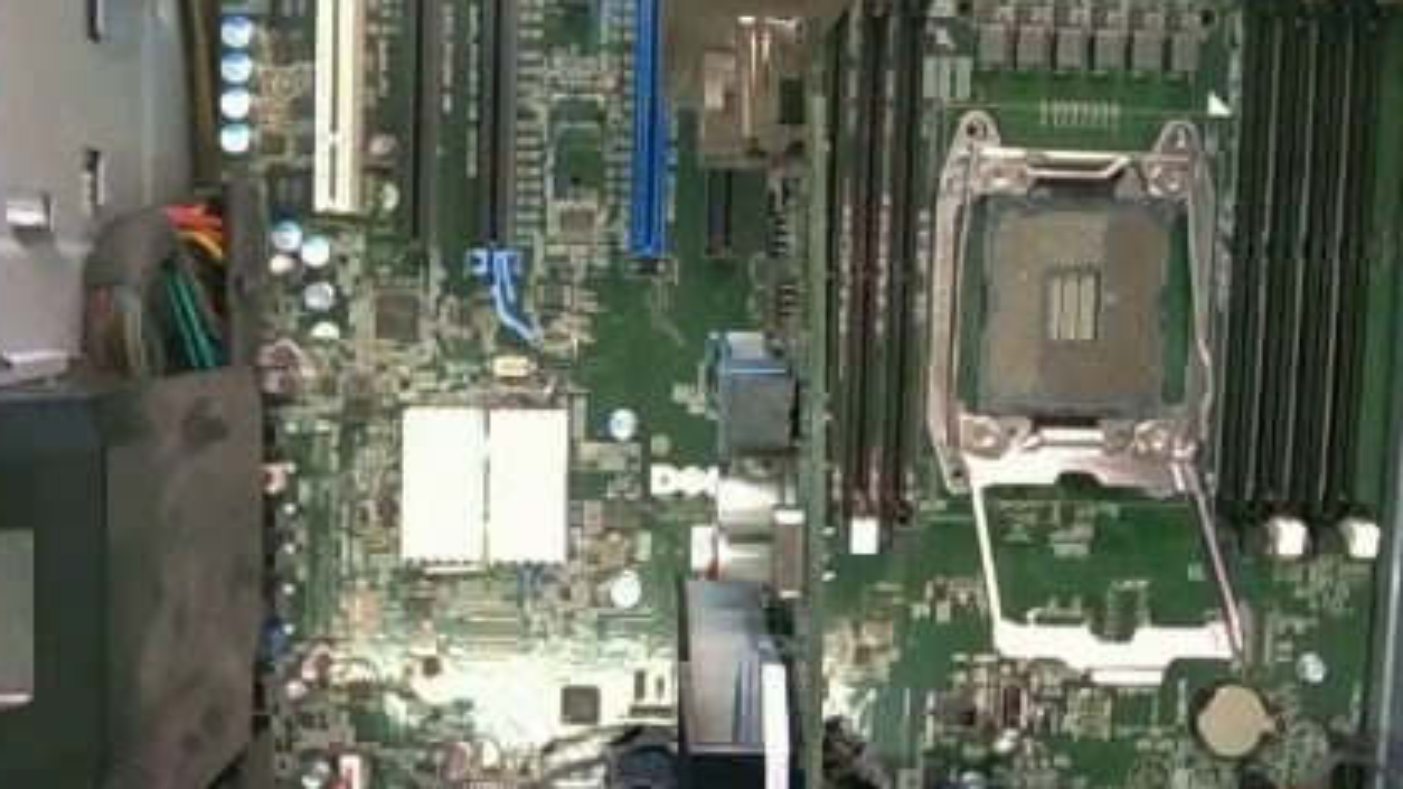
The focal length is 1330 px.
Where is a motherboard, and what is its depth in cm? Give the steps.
Pixel: (1001, 374)
Endpoints: (270, 260), (1394, 260)
Span in pixels = 1394 − 270 = 1124 px
Real span ≈ 30.4 cm
Distance from the camera = focal length × real span ÷ span in pixels = 1330 × 30.4 ÷ 1124 = 36.0 cm
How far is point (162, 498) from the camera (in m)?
0.270
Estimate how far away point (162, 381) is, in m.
0.271
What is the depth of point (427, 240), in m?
0.351
